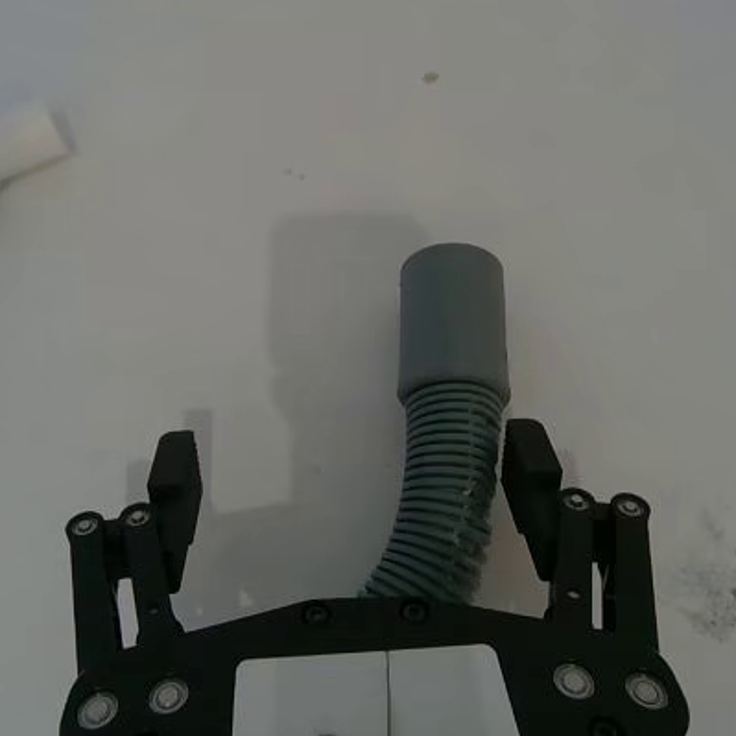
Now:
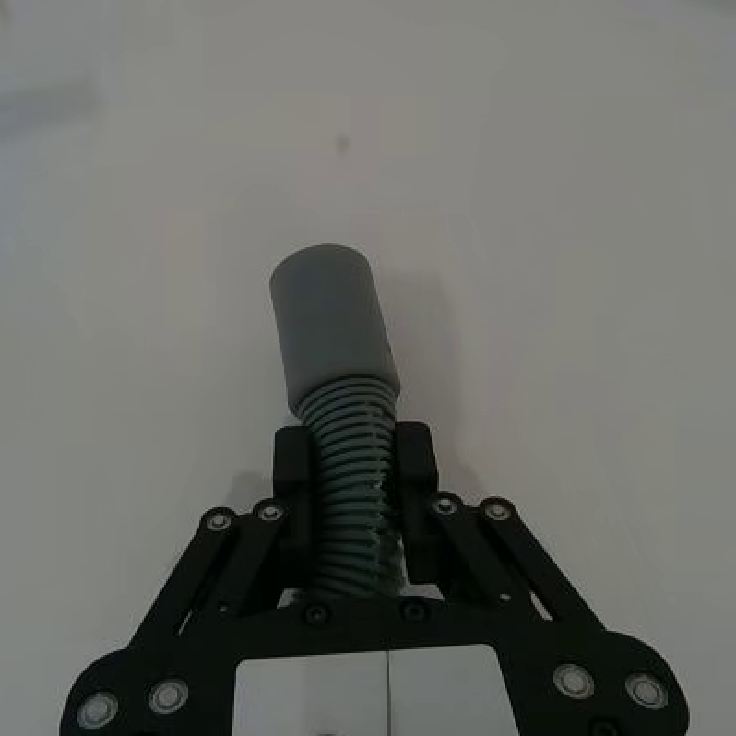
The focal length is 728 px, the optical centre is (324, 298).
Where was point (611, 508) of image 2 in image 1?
[730, 434]
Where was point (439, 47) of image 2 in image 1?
[508, 7]
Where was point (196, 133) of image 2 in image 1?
[284, 112]
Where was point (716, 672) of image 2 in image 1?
out of view
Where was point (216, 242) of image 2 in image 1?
[322, 217]
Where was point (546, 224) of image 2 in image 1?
[635, 172]
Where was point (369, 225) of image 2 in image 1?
[466, 188]
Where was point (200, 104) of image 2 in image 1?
[282, 83]
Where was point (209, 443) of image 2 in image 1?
[347, 407]
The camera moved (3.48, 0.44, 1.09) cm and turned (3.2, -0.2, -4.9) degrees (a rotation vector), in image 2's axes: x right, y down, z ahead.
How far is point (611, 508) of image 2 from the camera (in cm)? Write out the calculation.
Match in image 1: (730, 434)
Lens distortion: small
Without the rotation = (730, 434) rotated by (-3.2, 0.2, 4.9) degrees = (724, 512)
Parallax in x = 724 - 611 = 113 px
Pixels from centre = 724 - 324 = 400 px
Depth = (focal length * move right - pixels from centre * move ahead) / parallax = (728 * 3.48 - 400 * 1.09) / 113 = (2533.44 - 436) / 113 = 2097.44 / 113 = 18.6 cm
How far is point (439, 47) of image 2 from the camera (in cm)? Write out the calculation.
Match in image 1: (508, 7)
Lens distortion: small
Without the rotation = (508, 7) rotated by (-3.2, 0.2, 4.9) degrees = (529, 69)
Parallax in x = 529 - 439 = 90 px
Pixels from centre = 529 - 324 = 205 px
Depth = (focal length * move right - pixels from centre * move ahead) / parallax = (728 * 3.48 - 205 * 1.09) / 90 = (2533.44 - 223.45) / 90 = 2309.99 / 90 = 25.7 cm
